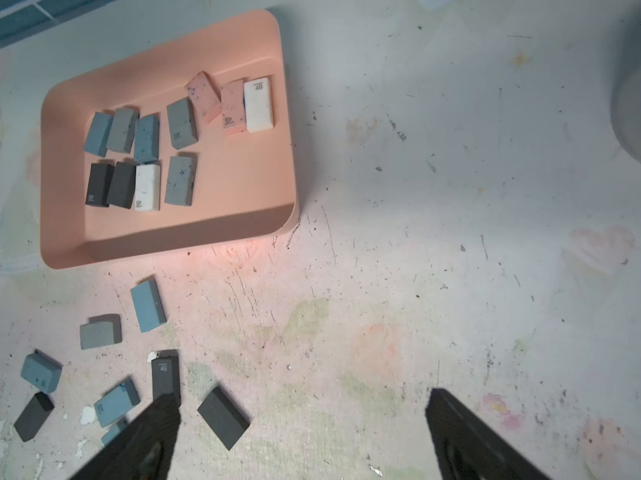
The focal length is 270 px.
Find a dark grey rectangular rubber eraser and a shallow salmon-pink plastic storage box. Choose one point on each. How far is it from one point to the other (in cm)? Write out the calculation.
Dark grey rectangular rubber eraser: pixel (40, 407), depth ≈ 30.0 cm
Shallow salmon-pink plastic storage box: pixel (245, 201), depth ≈ 26.8 cm
Offset in the image plane ≈ 31.5 cm
Depth offset = 30.0 - 26.8 = 3.2 cm
Total distance = √(offset in the image plane² + depth offset²) = √(31.5² + 3.2²) = 31.7 cm
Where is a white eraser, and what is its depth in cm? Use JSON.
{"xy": [259, 112], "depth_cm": 26.4}
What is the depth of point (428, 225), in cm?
22.6
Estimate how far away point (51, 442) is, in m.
0.303
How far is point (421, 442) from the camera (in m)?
0.211
